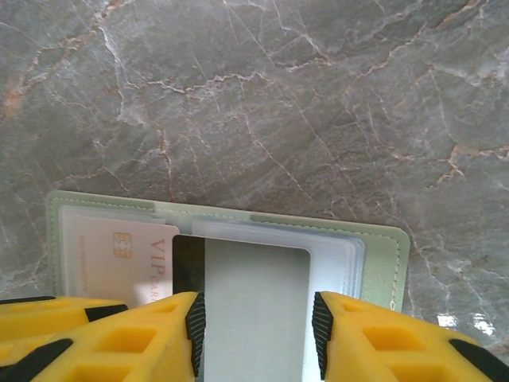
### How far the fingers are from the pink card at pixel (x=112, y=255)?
Approximately 3.2 inches.

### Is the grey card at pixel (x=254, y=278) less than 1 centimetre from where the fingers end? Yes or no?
No.

